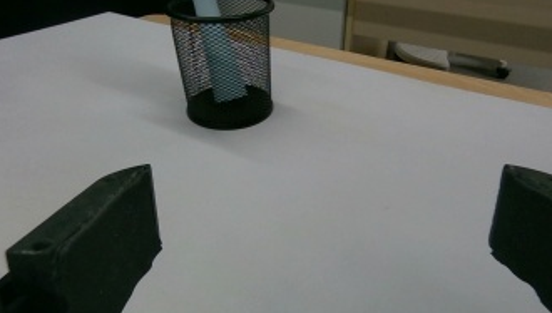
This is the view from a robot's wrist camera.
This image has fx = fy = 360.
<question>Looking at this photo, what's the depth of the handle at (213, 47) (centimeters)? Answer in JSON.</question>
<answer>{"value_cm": 28.1}</answer>
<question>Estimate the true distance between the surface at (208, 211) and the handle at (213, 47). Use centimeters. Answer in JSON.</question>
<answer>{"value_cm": 12.7}</answer>
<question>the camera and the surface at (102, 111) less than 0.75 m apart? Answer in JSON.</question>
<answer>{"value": true}</answer>
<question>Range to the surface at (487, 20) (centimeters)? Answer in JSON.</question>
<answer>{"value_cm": 122.5}</answer>
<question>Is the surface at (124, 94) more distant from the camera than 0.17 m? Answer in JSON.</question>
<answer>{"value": true}</answer>
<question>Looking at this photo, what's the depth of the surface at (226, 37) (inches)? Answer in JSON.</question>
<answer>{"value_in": 10.9}</answer>
